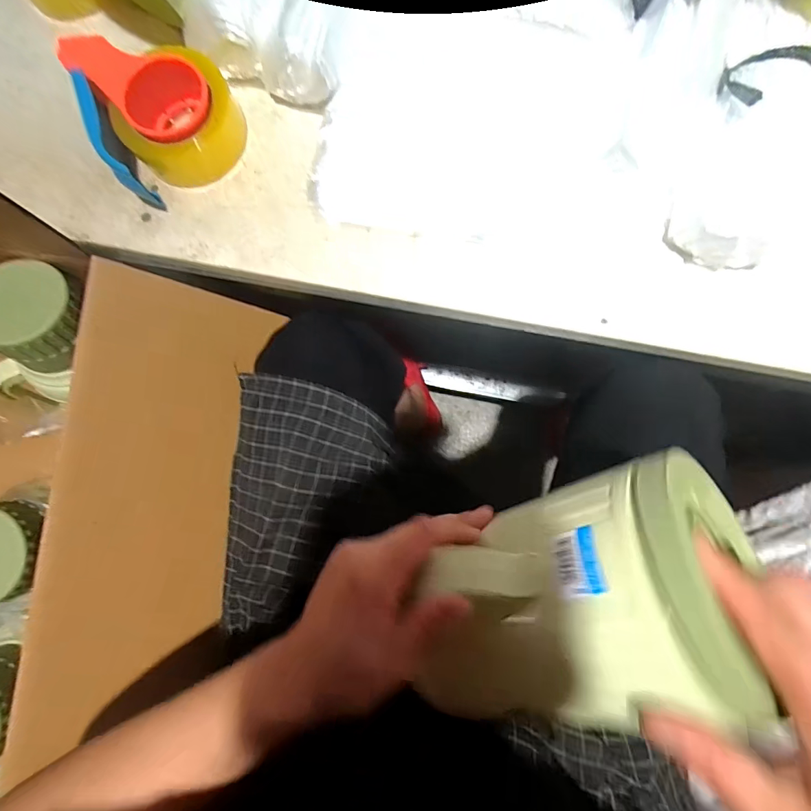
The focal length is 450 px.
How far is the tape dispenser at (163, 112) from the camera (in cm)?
42.8
